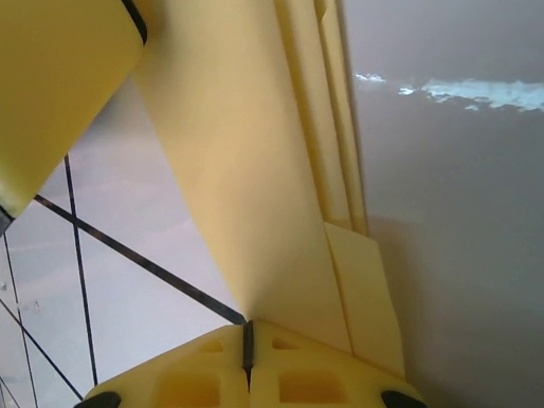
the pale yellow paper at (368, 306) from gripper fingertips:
1.3 inches
